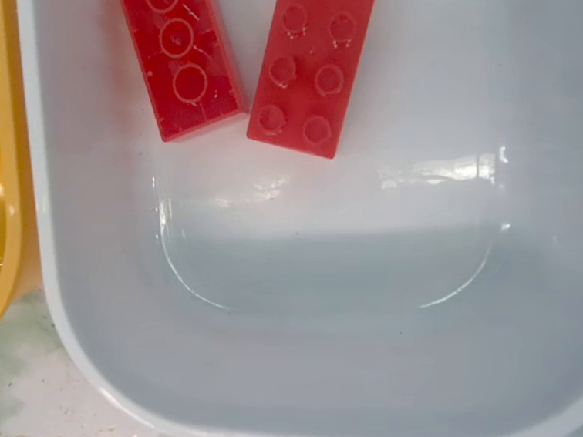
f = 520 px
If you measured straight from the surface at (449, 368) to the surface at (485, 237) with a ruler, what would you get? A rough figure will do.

4 centimetres

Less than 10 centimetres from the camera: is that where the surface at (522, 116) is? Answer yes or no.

no

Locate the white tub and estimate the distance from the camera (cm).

(443, 364), 19 centimetres

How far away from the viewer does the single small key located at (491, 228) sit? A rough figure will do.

This photo doesn't show any single small key.

